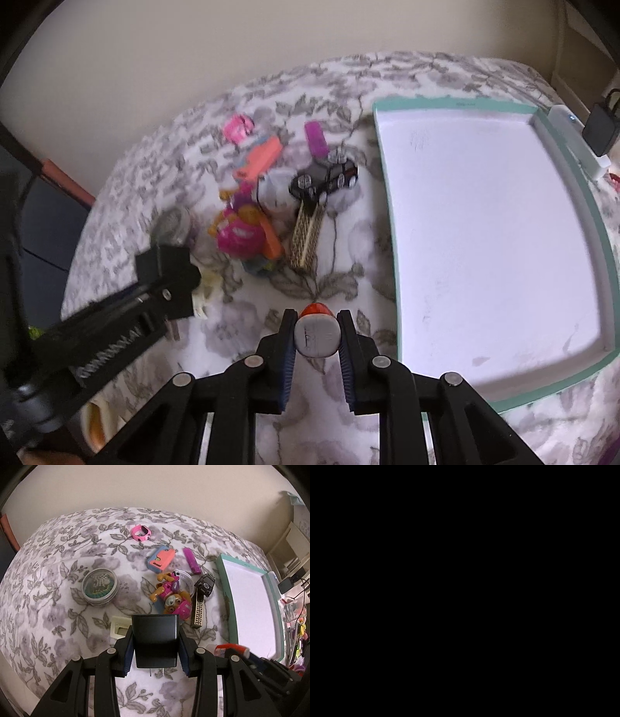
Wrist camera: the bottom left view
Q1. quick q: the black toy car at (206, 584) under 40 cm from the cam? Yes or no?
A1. yes

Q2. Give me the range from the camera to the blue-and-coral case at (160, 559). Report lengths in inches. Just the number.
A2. 9.4

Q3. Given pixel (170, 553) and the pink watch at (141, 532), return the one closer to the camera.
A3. pixel (170, 553)

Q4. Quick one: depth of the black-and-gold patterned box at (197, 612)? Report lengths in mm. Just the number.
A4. 196

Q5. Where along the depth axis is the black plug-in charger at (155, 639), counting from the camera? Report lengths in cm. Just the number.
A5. 9.6

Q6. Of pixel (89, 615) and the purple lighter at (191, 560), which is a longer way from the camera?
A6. purple lighter at (191, 560)

